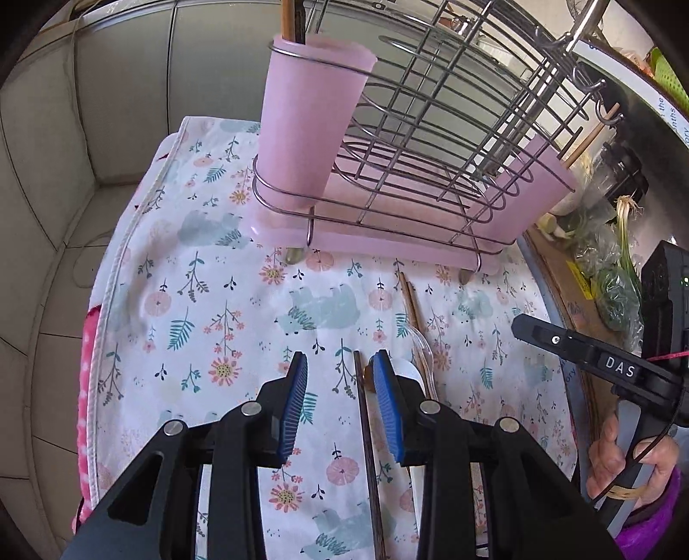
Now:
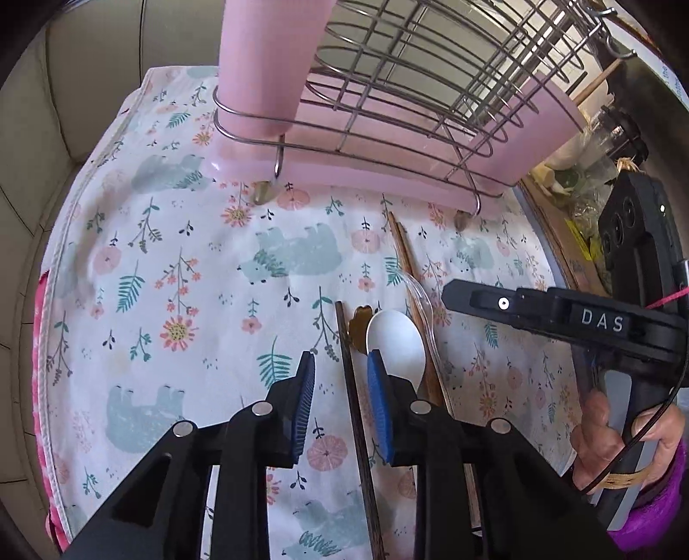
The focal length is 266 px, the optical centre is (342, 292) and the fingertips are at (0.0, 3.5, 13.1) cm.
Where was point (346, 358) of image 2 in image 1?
[361, 396]
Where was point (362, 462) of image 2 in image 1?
[371, 478]
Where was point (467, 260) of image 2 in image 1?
[468, 312]
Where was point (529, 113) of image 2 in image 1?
[523, 183]
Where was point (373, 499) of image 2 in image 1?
[378, 509]
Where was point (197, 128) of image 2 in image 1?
[233, 186]
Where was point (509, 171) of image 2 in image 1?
[507, 232]
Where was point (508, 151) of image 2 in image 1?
[505, 216]
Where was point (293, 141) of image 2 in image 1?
[321, 214]
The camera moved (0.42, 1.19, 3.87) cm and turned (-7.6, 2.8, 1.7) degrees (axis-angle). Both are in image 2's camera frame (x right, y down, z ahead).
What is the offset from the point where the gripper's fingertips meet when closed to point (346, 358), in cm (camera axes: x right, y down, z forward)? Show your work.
Same point in image 1: (361, 396)
Lens distortion: small
With the camera's turn undone = (361, 396) rotated by (7.6, -2.8, -1.7) degrees = (350, 357)
Parallax in x = 350 - 346 = 4 px, too small to triangulate
Estimated depth ≈ 15.2 cm
Right of the camera = (x - centre x) × depth / focal length = (346 - 342) × 15.2 / 266 = 0.2 cm
Down from the camera = (y - centre y) × depth / focal length = (358 - 292) × 15.2 / 266 = 3.8 cm
From the fingertips = (right, down, depth) - fingertips = (0.2, 3.8, 15.2) - (0.0, 3.5, 13.1) = (0.2, 0.3, 2.1) cm
Is that point where the fingertips would close? no
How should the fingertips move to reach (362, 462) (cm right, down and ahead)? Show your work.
Same point in image 1: (371, 478)
Lens distortion: too large to triangulate
Estimated depth ≈ 12.5 cm
Right of the camera ≈ 1.1 cm
Down from the camera ≈ 9.4 cm
From the fingertips = (right, down, depth) - fingertips = (1.1, 9.4, 12.5) - (0.0, 3.5, 13.1) = (1.1, 5.9, -0.6) cm
Is that point where the fingertips would close? no
